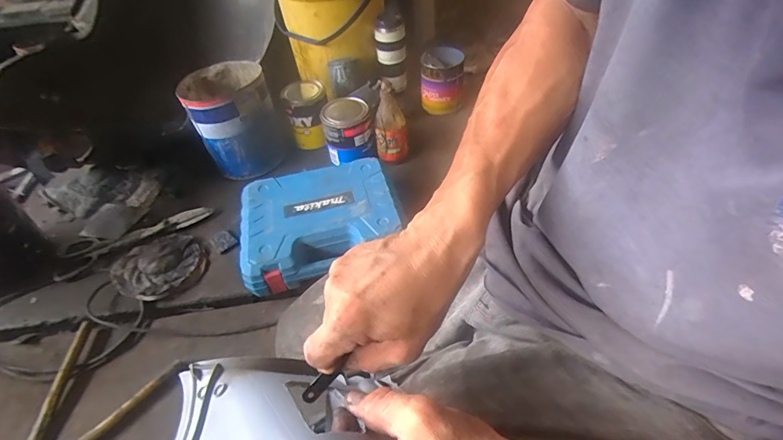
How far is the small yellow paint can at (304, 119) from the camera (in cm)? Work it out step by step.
Endpoints: (297, 81), (319, 149)
Real span: about 17.0 cm
Span in the image = sqrt((319 - 297)^2 + (149 - 81)^2) = 71 px
Focal length: about 420 px
Depth = focal length * real span / span in the image = 420 * 17.0 / 71 = 100.6 cm
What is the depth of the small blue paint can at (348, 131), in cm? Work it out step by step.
Endpoints: (342, 97), (356, 160)
Real span: about 14.2 cm
Span in the image = sqrt((356 - 342)^2 + (160 - 97)^2) = 65 px
Depth = focal length * real span / span in the image = 420 * 14.2 / 65 = 91.8 cm
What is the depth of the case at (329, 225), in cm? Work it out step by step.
Endpoints: (239, 243), (398, 206)
Real span: about 30.5 cm
Span in the image = sqrt((398 - 239)^2 + (243 - 206)^2) = 163 px
Depth = focal length * real span / span in the image = 420 * 30.5 / 163 = 78.6 cm
